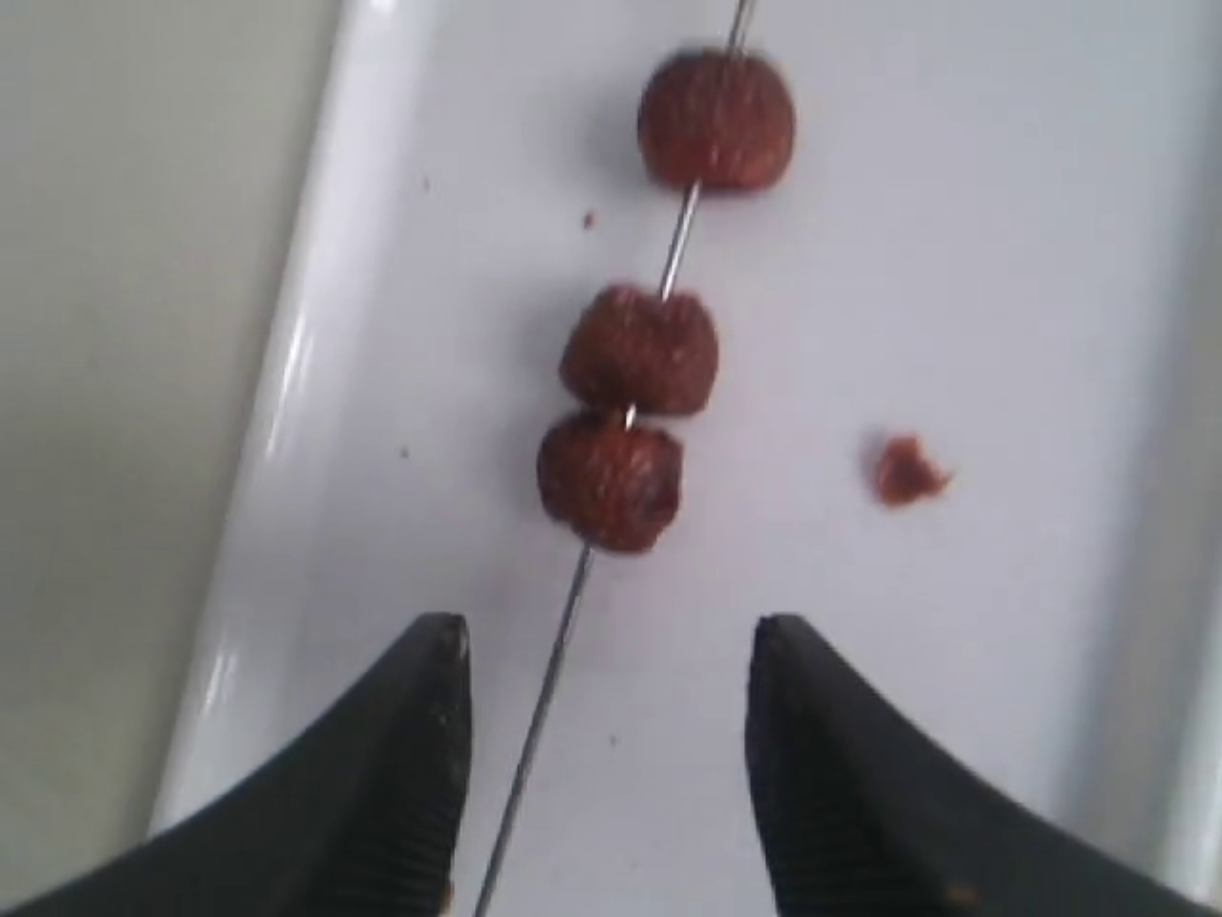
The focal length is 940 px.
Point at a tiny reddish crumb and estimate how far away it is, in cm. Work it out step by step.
Position in the image: (905, 476)
Edge pixels: (878, 499), (925, 457)
Size in the image = √((925 − 878)² + (499 − 457)²) = 63 px
Actual size ≈ 1.0 cm
Distance = focal length × actual size / size in the image = 940 × 1.0 / 63 = 14.9 cm
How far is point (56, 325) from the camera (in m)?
0.27
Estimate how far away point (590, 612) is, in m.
0.18
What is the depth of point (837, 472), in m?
0.16
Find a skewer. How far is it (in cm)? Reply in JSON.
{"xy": [739, 29], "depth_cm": 17.5}
